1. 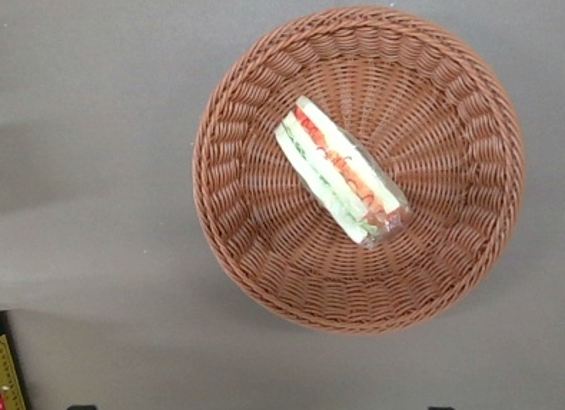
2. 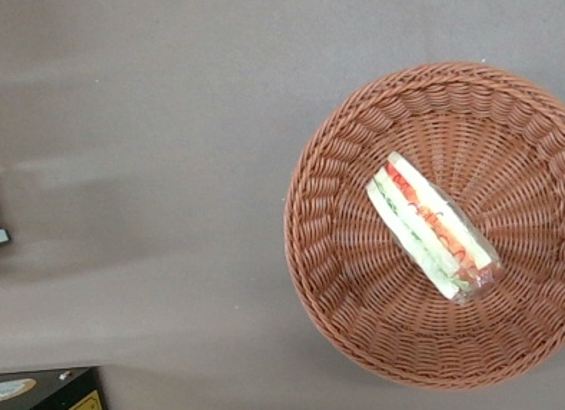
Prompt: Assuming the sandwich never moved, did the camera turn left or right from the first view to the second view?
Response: left

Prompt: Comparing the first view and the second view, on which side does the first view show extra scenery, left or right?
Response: right

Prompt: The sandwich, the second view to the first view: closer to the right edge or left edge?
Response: left edge

